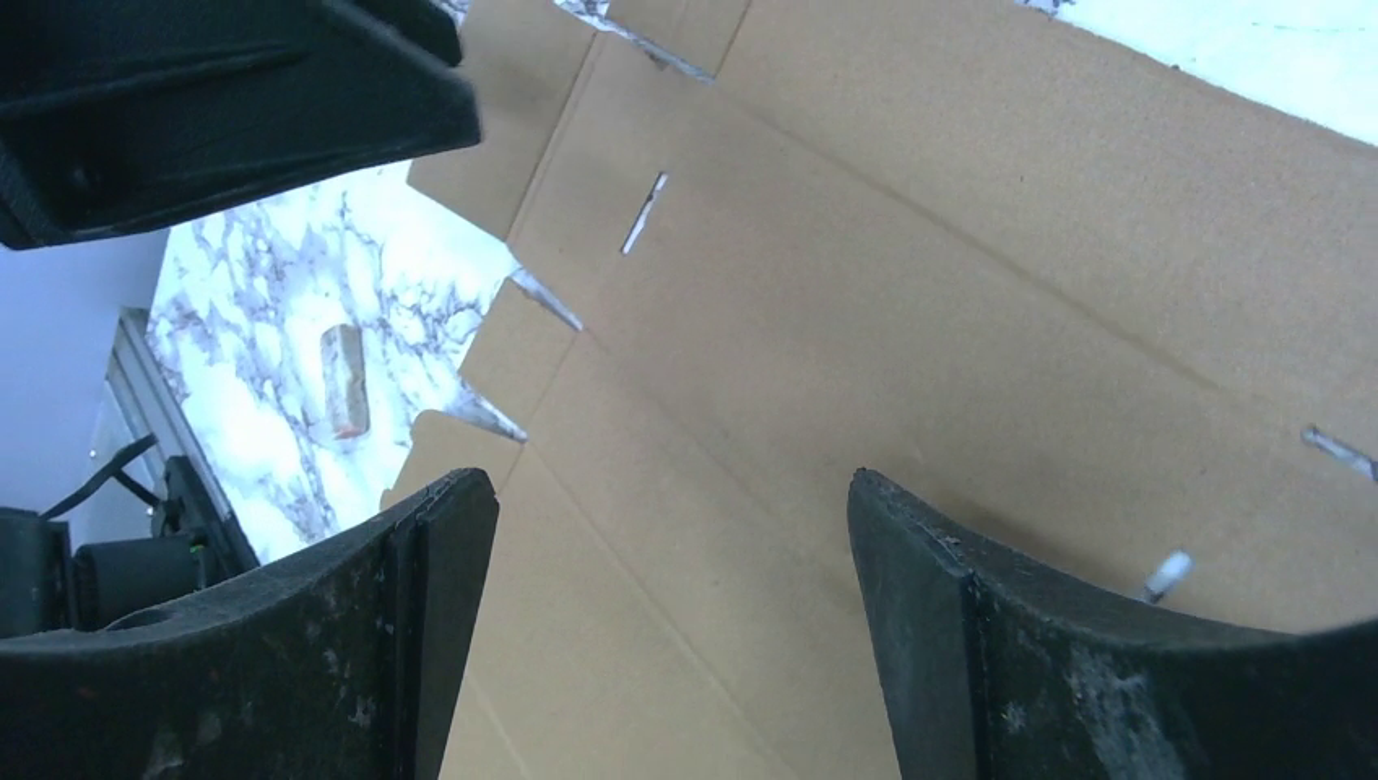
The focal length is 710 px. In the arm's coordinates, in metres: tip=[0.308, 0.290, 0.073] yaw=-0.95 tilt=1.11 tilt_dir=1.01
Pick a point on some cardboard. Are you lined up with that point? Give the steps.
Cardboard: at (988, 280)
Spot straight below the gripper: (804, 479)
Gap right in the picture ≈ 0.051 m
Gap up in the picture ≈ 0.047 m
Picture right, in the arm's axes = (cos(yaw), sin(yaw)) = (cos(-0.95), sin(-0.95)) = (0.582, -0.813)
Picture up, in the arm's axes = (-sin(yaw), cos(yaw)) = (0.813, 0.582)
Move = gap right × picture right + gap up × picture up = 0.051 × (0.582, -0.813) + 0.047 × (0.813, 0.582) = (0.068, -0.014) m
Goal = tip + move = (0.308, 0.290) + (0.068, -0.014) = (0.376, 0.276) m
Distance to move = √(0.068² + (-0.014)²) = 0.069 m
Lined up (within 0.02 m)? 0.069 ≥ 0.02, so no
